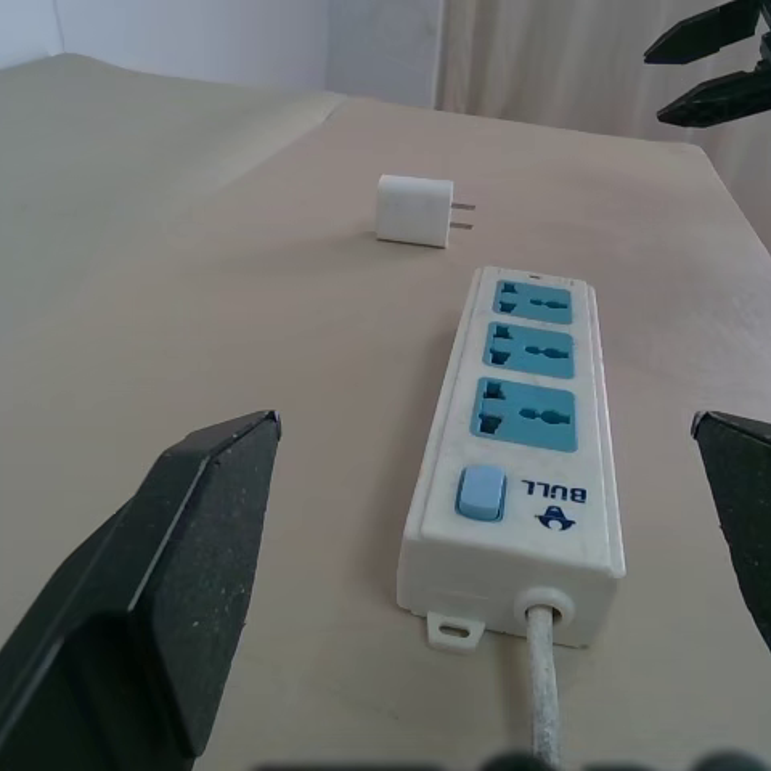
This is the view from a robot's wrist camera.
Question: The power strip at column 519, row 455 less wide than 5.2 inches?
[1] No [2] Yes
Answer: 2

